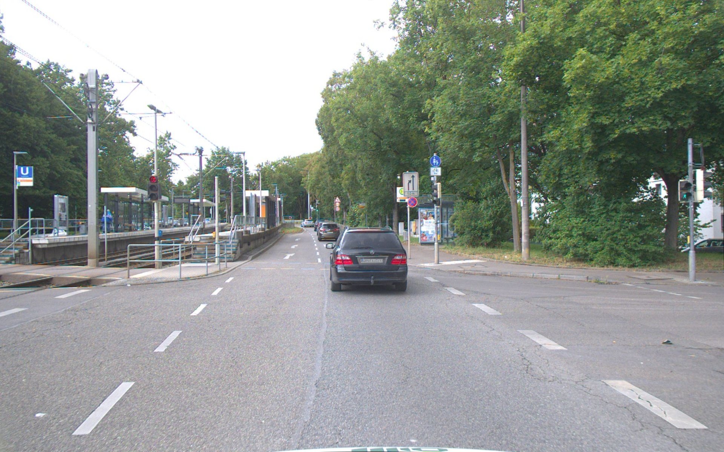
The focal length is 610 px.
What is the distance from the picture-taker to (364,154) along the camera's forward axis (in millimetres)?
41451

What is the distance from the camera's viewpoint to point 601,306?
1196 cm

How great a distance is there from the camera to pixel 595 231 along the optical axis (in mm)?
21050

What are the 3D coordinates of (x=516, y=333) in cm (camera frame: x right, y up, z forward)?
(213, -152, 872)

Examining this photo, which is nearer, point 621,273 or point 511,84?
point 621,273

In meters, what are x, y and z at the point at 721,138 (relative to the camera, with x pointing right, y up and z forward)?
(10.99, 2.48, 18.91)

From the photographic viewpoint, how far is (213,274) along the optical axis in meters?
18.1

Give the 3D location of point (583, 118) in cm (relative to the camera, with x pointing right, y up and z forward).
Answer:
(633, 290, 1784)

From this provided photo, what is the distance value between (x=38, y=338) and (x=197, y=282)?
8.28m

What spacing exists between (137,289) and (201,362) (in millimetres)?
8302

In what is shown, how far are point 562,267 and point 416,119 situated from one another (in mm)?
18544

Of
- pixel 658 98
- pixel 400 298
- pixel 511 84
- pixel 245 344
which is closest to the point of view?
pixel 245 344

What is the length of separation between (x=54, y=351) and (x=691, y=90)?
17.0m

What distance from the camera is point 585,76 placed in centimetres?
1724

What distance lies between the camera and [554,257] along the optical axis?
22.9 metres

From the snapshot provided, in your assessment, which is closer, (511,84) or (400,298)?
(400,298)

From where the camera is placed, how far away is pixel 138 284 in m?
15.3

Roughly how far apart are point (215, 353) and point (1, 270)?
59.9 ft

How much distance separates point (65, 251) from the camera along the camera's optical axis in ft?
103

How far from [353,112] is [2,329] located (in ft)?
108

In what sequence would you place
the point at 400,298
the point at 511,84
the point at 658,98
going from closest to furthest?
the point at 400,298
the point at 658,98
the point at 511,84

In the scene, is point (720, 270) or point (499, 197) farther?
point (499, 197)

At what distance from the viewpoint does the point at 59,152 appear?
53479mm
